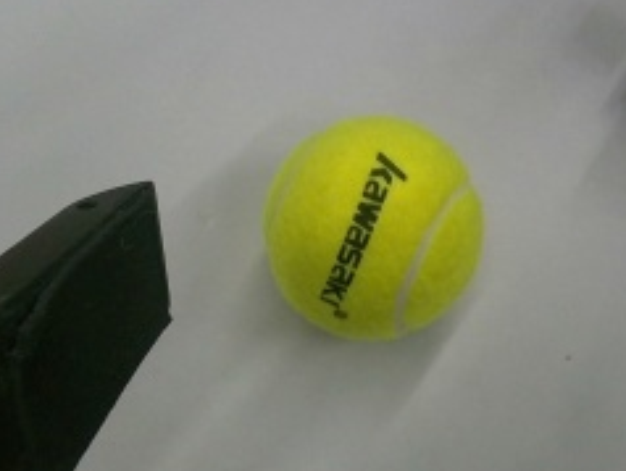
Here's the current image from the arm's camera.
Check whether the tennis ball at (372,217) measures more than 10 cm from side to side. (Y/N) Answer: N
